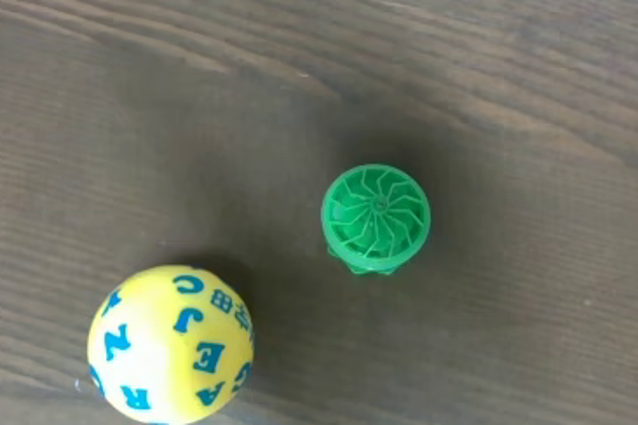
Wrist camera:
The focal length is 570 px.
For a two-finger grasp, how wide is the yellow ball at pixel (171, 333)? (in centimeters)
6.2 centimeters
Does the green toy at pixel (377, 202) measure wider than 3.1 centimeters across? Return a boolean.
true
Measure the straight-line distance from the yellow ball at pixel (171, 333) to the green toy at pixel (377, 202). (in centimeters)
11.2 centimeters
Could you estimate how far the yellow ball at pixel (171, 333) is from the camera? (in centimeters)
20.8 centimeters
